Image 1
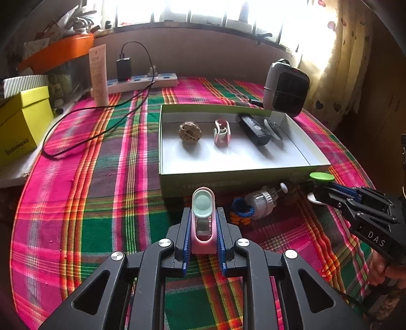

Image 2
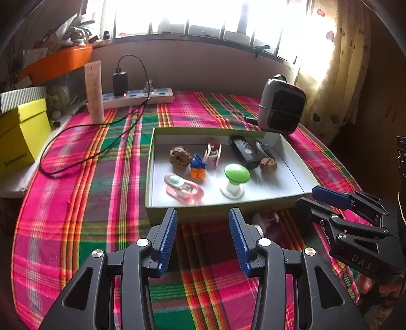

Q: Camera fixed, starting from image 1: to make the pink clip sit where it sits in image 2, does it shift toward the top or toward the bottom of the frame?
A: toward the bottom
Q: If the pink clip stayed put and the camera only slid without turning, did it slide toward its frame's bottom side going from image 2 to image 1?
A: yes
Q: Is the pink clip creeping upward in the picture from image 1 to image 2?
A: no
